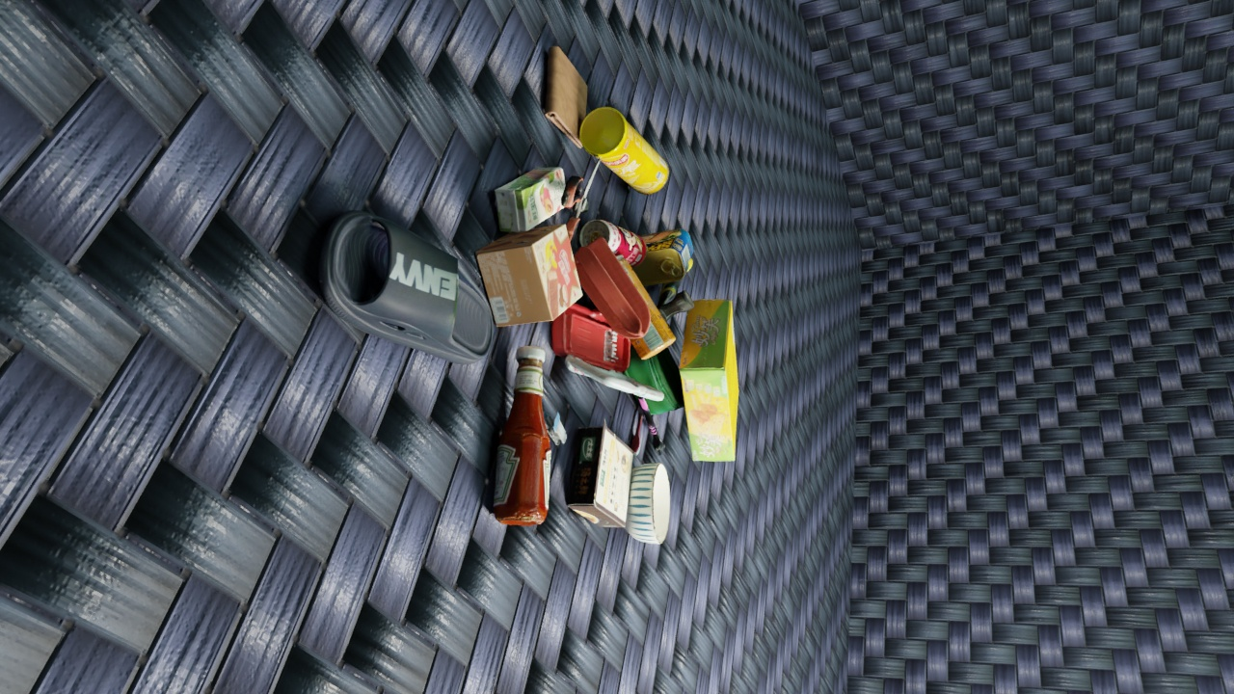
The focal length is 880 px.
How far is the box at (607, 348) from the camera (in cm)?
122.5
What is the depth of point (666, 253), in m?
1.373
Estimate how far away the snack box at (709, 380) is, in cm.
137.0
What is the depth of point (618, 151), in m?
1.305
